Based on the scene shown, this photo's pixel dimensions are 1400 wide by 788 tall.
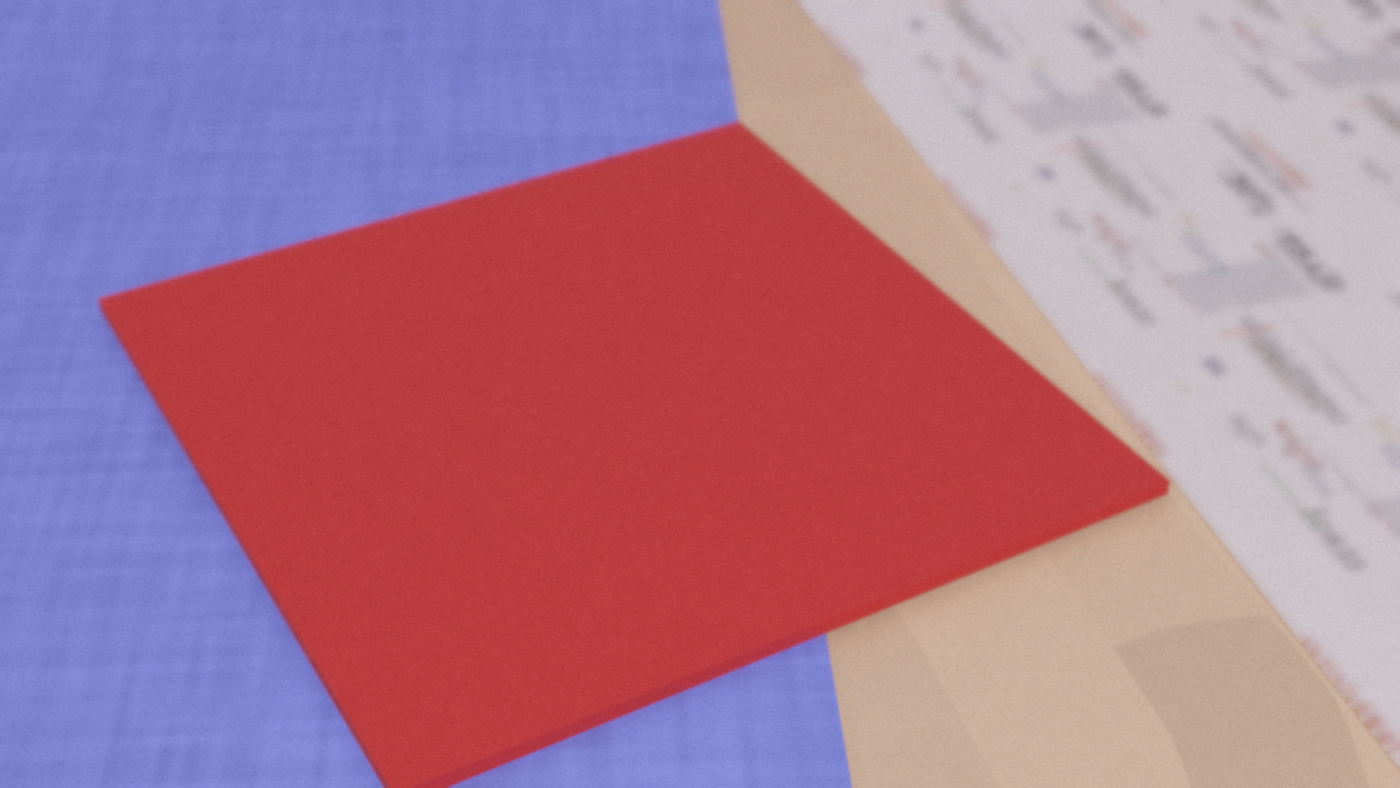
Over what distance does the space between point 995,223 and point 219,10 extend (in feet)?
4.436

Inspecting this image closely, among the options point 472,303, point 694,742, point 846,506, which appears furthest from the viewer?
point 472,303

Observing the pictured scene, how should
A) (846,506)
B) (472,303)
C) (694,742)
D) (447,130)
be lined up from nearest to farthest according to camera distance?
(694,742)
(846,506)
(472,303)
(447,130)

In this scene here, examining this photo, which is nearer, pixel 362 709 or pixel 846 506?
pixel 362 709

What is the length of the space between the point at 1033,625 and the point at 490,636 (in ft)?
0.202

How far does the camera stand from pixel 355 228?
288mm

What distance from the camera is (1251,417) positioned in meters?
1.450

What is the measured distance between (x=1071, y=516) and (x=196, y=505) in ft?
0.347

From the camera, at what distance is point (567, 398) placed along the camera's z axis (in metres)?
0.256

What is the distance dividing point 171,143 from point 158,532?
0.094 m

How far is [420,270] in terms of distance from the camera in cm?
28.0

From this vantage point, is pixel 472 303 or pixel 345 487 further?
pixel 472 303

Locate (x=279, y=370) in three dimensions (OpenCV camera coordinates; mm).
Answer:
(-55, -3, 261)

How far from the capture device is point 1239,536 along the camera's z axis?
1.344 metres

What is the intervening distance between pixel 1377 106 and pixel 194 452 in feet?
5.721

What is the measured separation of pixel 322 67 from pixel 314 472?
0.110 meters

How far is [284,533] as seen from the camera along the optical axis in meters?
0.235

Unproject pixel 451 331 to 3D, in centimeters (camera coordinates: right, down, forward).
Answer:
(-3.3, -0.8, 26.8)

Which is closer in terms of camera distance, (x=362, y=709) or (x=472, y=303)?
(x=362, y=709)

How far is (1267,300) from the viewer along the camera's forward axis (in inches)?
61.86

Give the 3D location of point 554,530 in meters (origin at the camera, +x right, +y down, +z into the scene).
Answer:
(-0.017, 0.016, 0.236)

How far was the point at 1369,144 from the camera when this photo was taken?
5.812ft

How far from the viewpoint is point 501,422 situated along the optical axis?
9.93 inches
